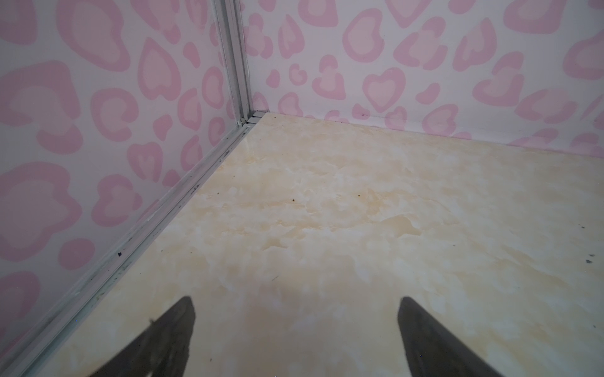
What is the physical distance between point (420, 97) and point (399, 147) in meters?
0.109

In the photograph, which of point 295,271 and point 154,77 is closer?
point 295,271

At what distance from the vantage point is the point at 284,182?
0.986 feet

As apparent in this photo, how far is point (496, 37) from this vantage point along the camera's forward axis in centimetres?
31.1

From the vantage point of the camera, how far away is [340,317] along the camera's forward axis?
0.590 ft

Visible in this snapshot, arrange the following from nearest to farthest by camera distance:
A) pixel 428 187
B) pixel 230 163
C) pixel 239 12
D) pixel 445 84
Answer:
pixel 428 187 < pixel 230 163 < pixel 445 84 < pixel 239 12

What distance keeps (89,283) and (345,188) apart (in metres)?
0.329

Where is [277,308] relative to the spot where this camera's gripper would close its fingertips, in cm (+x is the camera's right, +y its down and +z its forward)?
(-1.4, 4.8, 9.2)

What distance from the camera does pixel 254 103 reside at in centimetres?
50.0

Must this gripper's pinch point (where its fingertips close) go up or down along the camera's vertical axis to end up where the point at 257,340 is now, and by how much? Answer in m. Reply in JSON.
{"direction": "down", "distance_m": 0.063}

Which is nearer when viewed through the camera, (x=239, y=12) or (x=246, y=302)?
(x=246, y=302)

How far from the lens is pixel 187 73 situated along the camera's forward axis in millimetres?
347

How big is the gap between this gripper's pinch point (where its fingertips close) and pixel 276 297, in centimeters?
10.7

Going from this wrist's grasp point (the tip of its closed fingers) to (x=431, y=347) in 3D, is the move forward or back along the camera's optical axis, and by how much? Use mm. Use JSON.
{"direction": "back", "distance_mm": 23}

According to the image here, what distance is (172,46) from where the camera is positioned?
0.315 metres

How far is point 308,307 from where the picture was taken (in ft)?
0.609

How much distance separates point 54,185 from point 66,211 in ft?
0.096

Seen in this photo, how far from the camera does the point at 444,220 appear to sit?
0.817ft

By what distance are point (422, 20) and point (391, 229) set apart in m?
0.310

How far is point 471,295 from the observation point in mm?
190

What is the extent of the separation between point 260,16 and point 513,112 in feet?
1.539

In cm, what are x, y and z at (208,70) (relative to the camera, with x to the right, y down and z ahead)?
(-15.9, -20.2, 38.9)

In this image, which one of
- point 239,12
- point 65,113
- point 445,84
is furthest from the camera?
point 239,12

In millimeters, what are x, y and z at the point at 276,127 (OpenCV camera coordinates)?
(-35, -110, 411)

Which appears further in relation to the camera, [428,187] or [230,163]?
[230,163]

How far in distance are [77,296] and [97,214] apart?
8.7 centimetres

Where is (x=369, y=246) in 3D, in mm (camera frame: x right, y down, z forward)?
(80, 59, 227)
